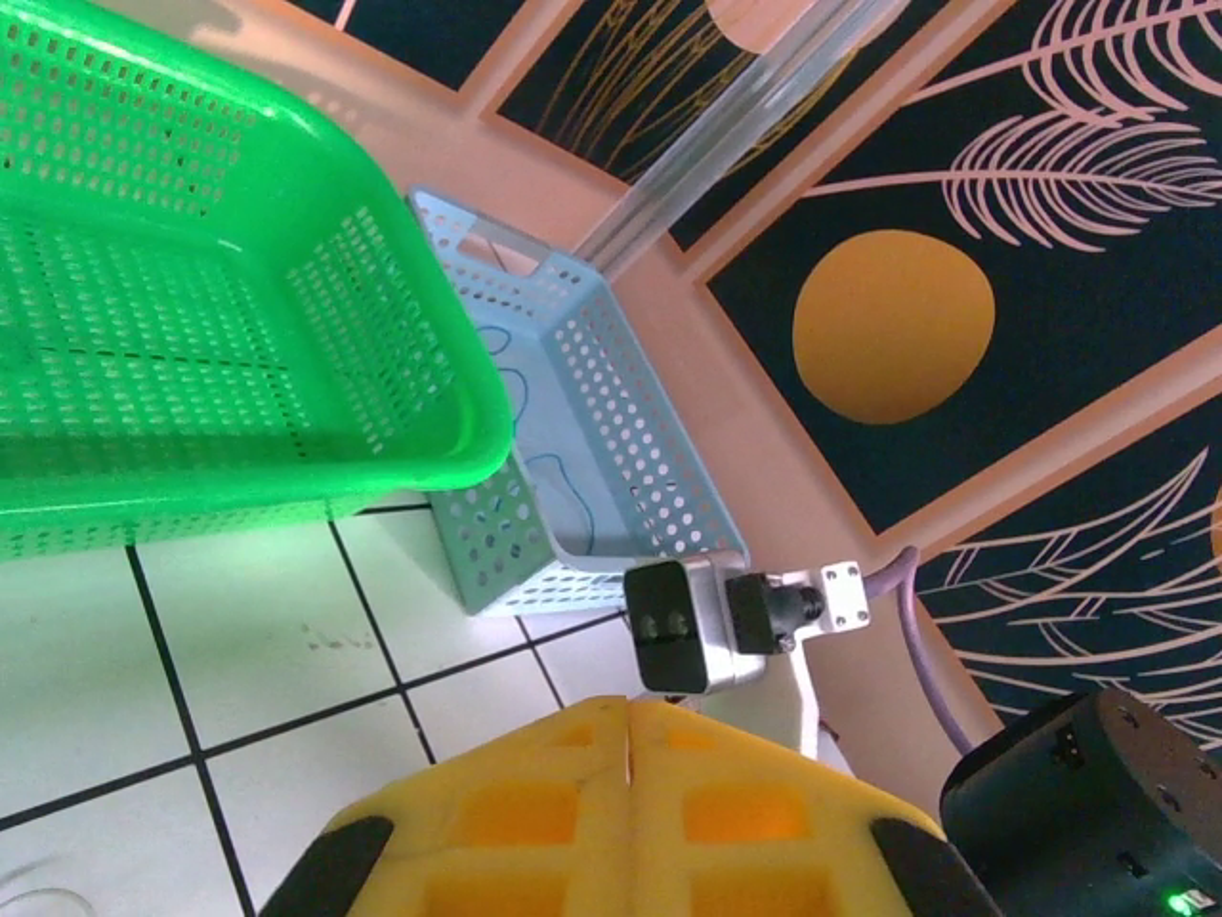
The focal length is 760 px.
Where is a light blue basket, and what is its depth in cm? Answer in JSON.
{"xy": [604, 488], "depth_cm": 61.0}
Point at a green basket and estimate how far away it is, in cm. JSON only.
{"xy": [239, 342], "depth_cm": 41.8}
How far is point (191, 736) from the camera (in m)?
0.29
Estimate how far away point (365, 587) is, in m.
0.39
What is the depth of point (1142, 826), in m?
0.18
